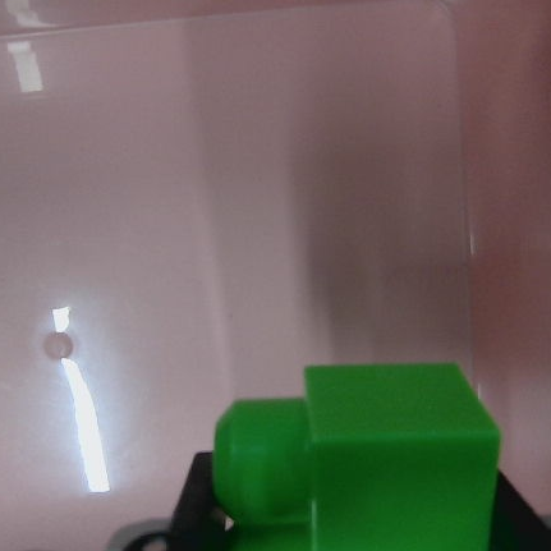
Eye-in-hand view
Give me the side offset to the green block, measured from the fingertips.
About 0.4 centimeters to the right, I think.

Up-down offset from the TCP line to the green block, per the wrist camera?
Looks like 2.2 centimeters up.

What is the distance between the camera and the green block?
It's roughly 11.9 centimeters from the lens.

